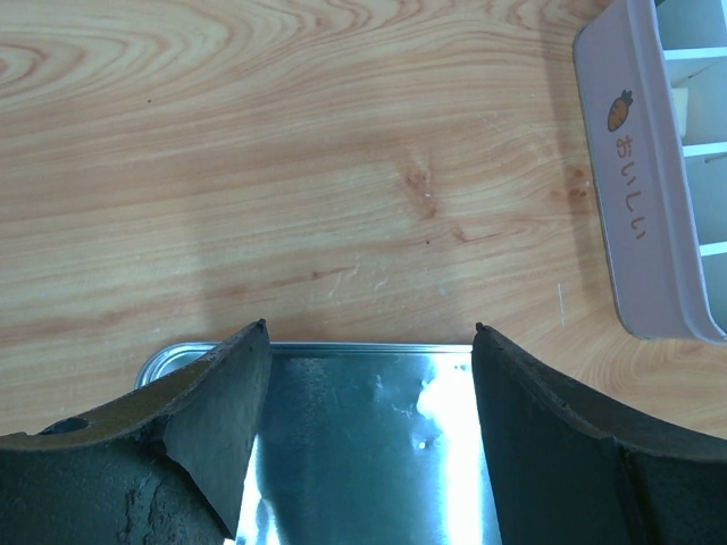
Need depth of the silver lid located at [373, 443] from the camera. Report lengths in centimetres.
Around 23.3 centimetres.
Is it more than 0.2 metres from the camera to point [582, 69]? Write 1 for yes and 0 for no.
1
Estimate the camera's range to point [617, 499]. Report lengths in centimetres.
That's 6.2 centimetres.
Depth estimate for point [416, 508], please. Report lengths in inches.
9.2 inches or so.
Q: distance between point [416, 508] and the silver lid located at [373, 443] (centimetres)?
roughly 3.8 centimetres
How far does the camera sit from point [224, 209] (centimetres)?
23.4 centimetres.
